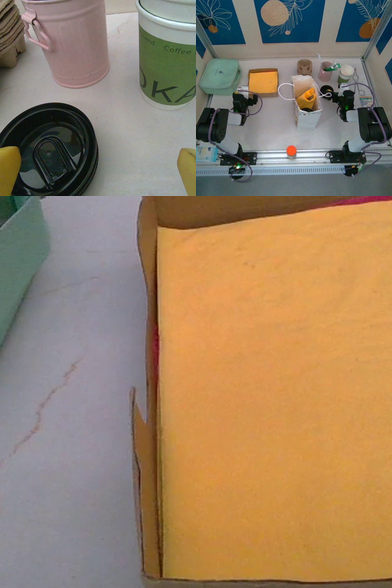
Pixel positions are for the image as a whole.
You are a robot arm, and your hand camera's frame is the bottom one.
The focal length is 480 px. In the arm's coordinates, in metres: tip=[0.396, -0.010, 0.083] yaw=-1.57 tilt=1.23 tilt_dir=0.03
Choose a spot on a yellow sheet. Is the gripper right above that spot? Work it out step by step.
Yellow sheet: pixel (349, 386)
Going straight down, the gripper lands at: (183, 586)
Offset right in the image ≈ 0.061 m
Offset up in the image ≈ 0.080 m
Image right, in the arm's axes = (cos(yaw), sin(yaw)) = (cos(-1.57), sin(-1.57)) = (0.001, -1.000)
Image up, in the arm's axes = (-sin(yaw), cos(yaw)) = (1.000, 0.001)
Move = offset right × image right + offset up × image up = 0.061 × (0.001, -1.000) + 0.080 × (1.000, 0.001) = (0.080, -0.061) m
Target = tip + move = (0.396, -0.010) + (0.080, -0.061) = (0.476, -0.071) m
Length of the move = √(0.080² + (-0.061)²) = 0.101 m
Lined up (within 0.02 m)? 0.101 ≥ 0.02, so no
